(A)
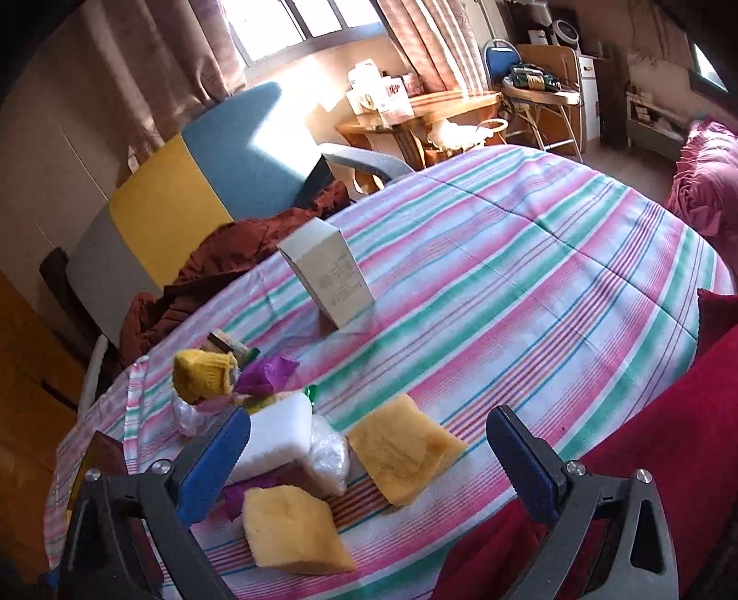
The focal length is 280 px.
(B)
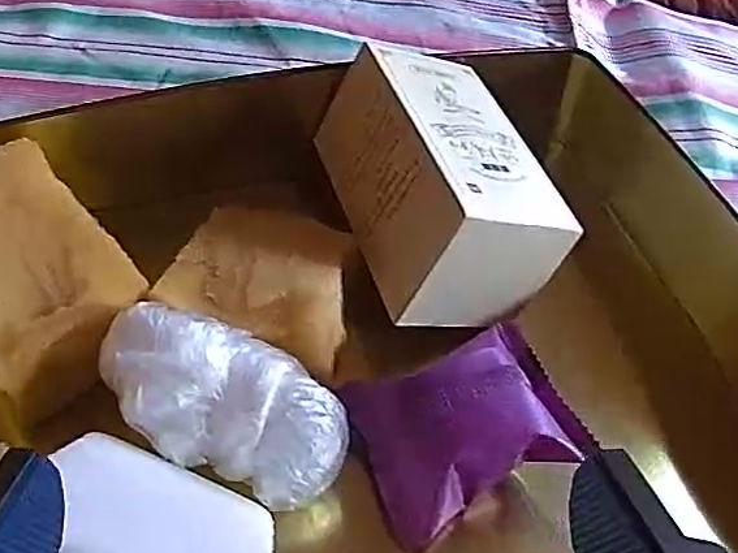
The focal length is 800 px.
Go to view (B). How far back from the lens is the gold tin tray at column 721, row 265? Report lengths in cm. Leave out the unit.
26.6
